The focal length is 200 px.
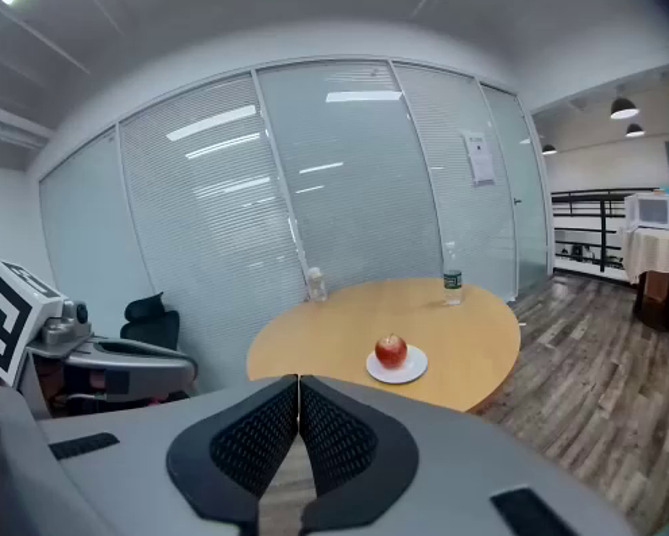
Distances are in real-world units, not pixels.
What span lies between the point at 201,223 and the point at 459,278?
1368 millimetres

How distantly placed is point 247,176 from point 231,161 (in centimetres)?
14.9

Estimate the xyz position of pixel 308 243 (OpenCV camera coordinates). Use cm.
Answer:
(-16.5, -15.6, 128.2)

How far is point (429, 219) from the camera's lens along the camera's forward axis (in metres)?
1.49

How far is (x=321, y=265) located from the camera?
1.32 m

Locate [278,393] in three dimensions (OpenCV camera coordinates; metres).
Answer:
(-0.025, 0.059, 0.083)

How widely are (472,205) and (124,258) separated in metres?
2.73

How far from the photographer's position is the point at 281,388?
8.8 centimetres

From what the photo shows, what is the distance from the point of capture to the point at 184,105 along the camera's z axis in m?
0.95

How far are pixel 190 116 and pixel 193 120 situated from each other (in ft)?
0.14

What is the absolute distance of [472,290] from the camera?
2.586 feet

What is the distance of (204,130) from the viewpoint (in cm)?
101.7

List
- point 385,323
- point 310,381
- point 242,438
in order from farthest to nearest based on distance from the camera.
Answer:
1. point 385,323
2. point 310,381
3. point 242,438

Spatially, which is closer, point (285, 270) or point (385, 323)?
point (385, 323)

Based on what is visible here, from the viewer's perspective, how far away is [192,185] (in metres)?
1.04

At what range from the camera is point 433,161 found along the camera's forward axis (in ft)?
4.77

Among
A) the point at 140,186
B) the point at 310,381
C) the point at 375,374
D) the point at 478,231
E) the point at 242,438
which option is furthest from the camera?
the point at 478,231

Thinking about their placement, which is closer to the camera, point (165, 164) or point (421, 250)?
point (165, 164)

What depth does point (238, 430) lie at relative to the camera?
5.4 cm

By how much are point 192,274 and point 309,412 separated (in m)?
1.35

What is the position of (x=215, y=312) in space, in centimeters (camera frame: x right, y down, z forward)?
(-77.3, 29.3, 116.5)

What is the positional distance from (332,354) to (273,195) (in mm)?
1006

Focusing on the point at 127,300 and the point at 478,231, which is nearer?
the point at 127,300
